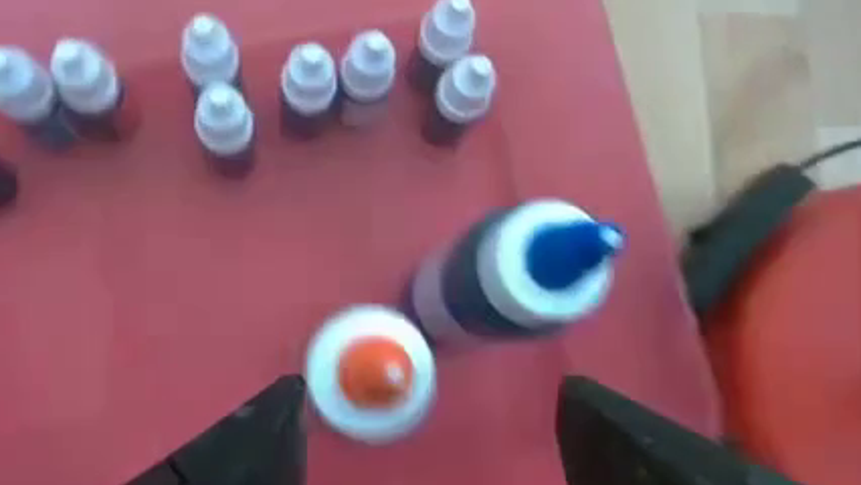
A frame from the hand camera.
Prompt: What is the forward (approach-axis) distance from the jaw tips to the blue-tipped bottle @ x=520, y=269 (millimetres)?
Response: 44 millimetres

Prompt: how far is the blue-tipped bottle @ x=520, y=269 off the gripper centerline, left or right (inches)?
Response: 0.9 inches to the right

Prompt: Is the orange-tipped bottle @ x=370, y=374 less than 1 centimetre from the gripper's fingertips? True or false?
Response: false

